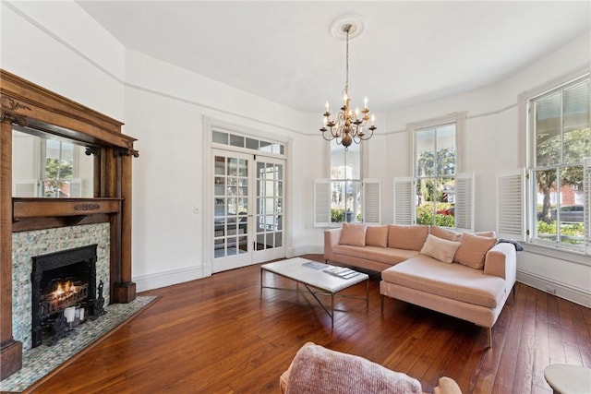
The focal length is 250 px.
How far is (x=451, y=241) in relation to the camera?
11.2 ft

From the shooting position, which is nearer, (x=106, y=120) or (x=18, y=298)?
(x=18, y=298)

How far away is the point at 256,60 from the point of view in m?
3.47

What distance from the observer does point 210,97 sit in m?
4.04

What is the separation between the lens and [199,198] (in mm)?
3932

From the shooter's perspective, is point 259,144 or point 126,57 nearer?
point 126,57

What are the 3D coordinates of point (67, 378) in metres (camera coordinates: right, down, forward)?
(-1.62, 1.30, 1.76)

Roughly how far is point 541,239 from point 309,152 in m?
4.13

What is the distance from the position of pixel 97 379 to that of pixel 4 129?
1.90 m

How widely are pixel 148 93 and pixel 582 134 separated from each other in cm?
565

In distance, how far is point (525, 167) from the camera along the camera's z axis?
12.0ft

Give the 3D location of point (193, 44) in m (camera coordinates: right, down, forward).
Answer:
(-1.30, -1.95, 3.15)

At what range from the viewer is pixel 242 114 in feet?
14.6

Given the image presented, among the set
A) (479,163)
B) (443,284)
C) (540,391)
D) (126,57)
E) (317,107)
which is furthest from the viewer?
(317,107)

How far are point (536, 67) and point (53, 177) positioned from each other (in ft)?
20.1

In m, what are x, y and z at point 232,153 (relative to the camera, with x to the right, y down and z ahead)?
(-1.13, -0.78, 4.41)

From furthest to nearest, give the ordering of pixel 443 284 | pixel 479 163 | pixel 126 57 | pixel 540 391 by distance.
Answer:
pixel 479 163
pixel 126 57
pixel 443 284
pixel 540 391

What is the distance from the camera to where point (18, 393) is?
1.60 metres

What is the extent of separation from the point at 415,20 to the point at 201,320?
3.96m

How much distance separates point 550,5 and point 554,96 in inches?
55.8

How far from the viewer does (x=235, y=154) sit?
14.6 ft

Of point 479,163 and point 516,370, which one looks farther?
point 479,163

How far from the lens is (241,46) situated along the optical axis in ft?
10.4
